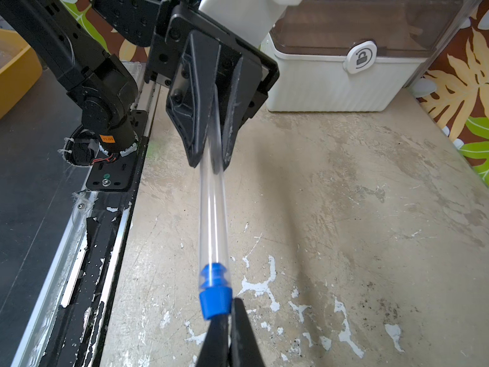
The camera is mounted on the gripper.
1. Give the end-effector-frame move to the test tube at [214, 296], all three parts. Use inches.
Left by 0.2 inches, then up by 0.6 inches, then back by 0.2 inches
